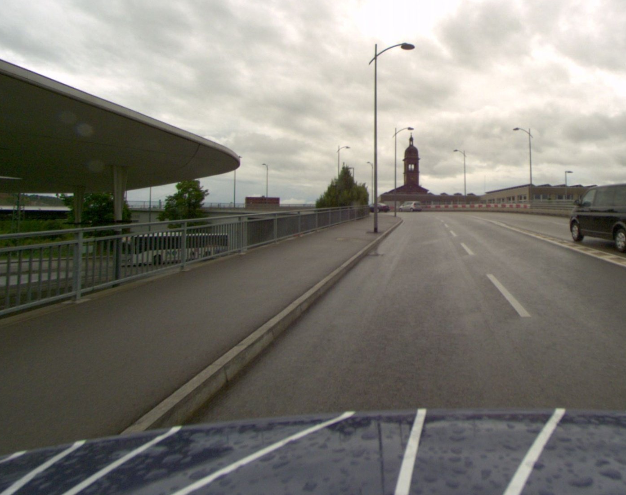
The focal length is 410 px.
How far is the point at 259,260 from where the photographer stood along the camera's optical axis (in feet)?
36.5

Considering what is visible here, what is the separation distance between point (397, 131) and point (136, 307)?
114ft

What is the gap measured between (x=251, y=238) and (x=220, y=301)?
522cm

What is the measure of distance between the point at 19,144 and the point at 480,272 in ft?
53.3

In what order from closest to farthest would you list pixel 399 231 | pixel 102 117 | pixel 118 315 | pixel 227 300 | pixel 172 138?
pixel 118 315 < pixel 227 300 < pixel 102 117 < pixel 172 138 < pixel 399 231

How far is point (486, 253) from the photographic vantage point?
11246mm

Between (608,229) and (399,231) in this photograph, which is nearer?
(608,229)

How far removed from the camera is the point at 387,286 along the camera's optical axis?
26.1ft

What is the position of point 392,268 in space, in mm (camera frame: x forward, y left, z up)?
(9990, -1992, -544)

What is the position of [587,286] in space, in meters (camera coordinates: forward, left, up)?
(6.44, -4.87, -0.77)

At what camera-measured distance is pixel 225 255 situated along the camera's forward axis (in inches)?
426

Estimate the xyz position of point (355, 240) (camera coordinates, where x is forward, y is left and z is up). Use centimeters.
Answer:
(1581, -174, 27)

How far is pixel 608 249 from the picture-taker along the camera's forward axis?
1083 cm

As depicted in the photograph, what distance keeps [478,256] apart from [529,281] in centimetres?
356

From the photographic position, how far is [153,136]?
17.3m

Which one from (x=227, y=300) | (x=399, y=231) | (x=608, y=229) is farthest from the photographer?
(x=399, y=231)

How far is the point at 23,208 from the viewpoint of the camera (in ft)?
207

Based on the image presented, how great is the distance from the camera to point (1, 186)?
38634mm

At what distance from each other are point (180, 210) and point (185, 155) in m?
43.9

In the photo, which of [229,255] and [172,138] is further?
[172,138]

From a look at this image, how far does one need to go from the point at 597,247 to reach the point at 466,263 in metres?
5.19

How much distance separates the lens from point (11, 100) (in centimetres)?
1277

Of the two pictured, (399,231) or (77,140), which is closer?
(77,140)
